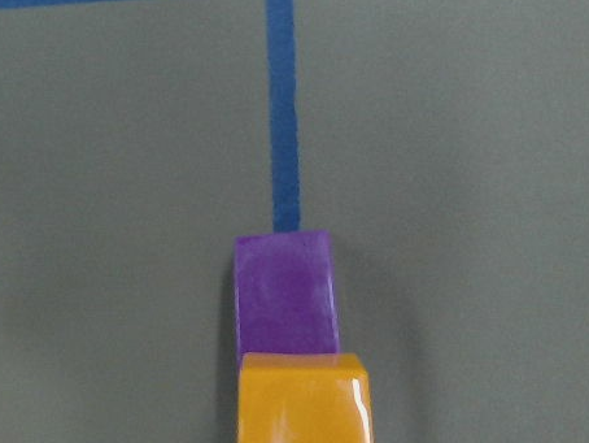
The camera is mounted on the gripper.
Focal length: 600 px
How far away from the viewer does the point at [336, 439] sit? 13.7cm
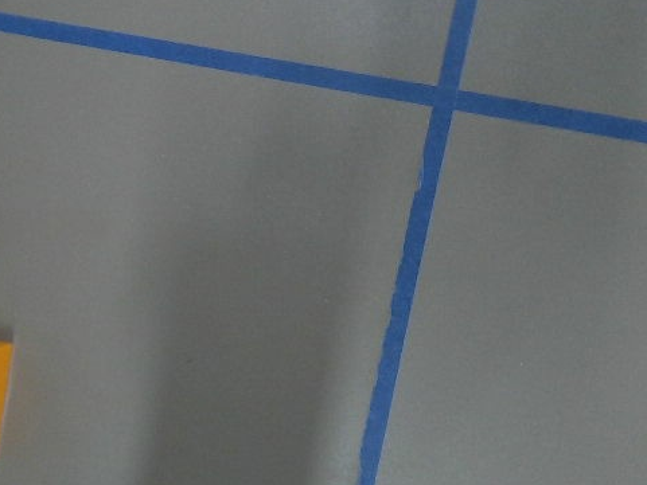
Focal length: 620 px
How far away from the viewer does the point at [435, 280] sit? 30.6cm
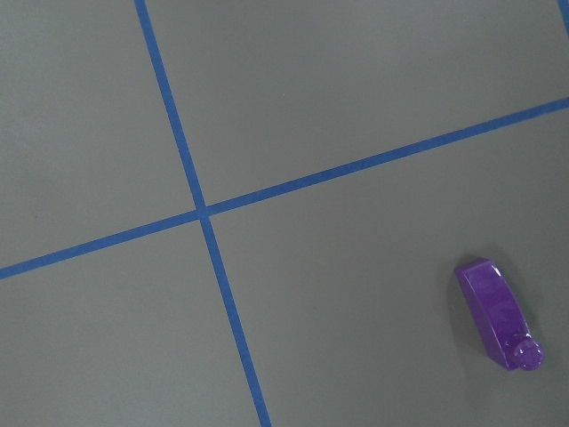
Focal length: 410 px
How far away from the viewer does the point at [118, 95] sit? 40.6cm
